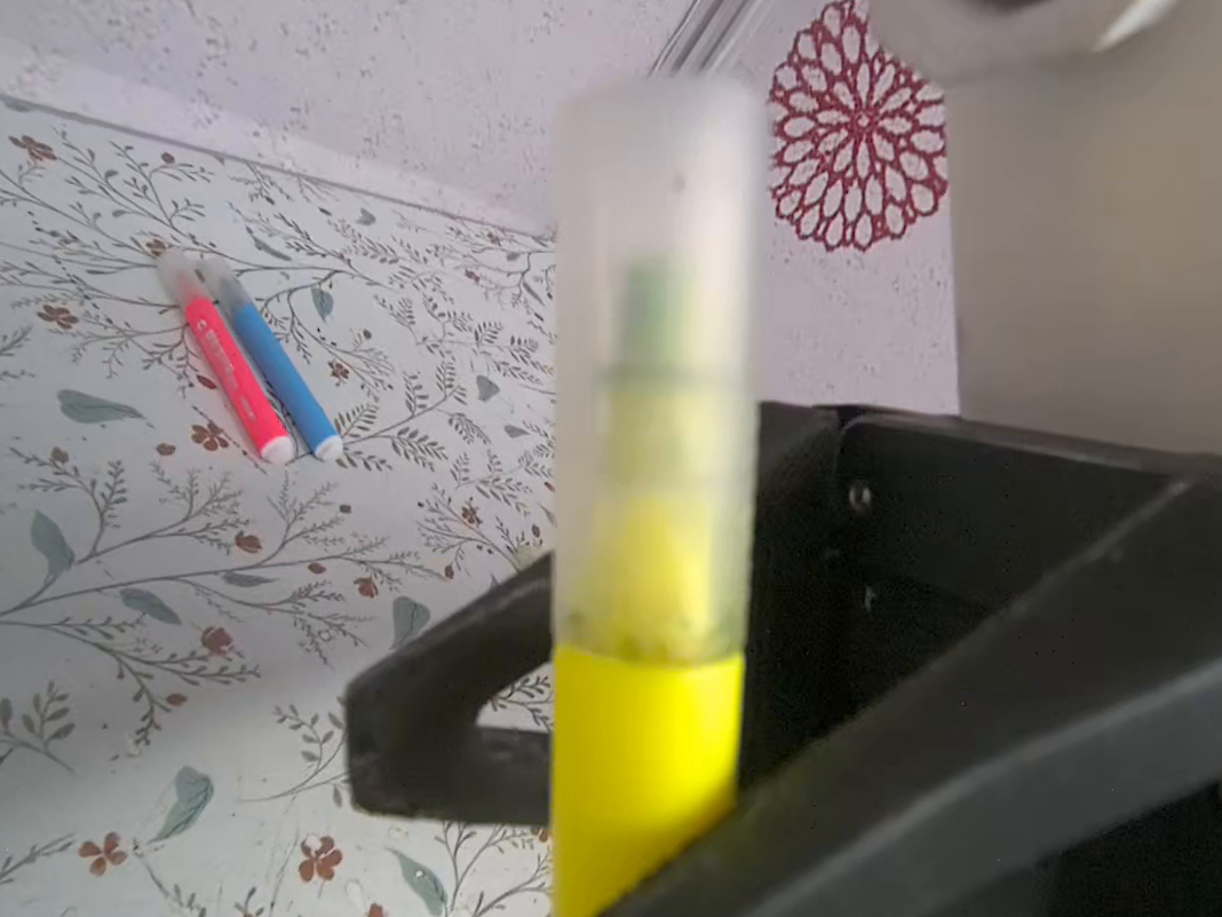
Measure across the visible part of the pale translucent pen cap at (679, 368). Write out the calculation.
True size ~ 1.4 cm
Opposite edges: (557, 368), (752, 368)
Size in the image = 752 - 557 = 195 px
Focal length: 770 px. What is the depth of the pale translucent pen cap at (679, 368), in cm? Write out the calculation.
Depth = focal length * true size / size in the image = 770 * 1.4 / 195 = 5.5 cm
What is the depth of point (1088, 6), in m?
0.074
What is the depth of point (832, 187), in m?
0.719
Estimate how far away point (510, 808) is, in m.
0.101
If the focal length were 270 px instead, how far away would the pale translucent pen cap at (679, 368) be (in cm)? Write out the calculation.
Depth = focal length * true size / size in the image = 270 * 1.4 / 195 = 1.9 cm
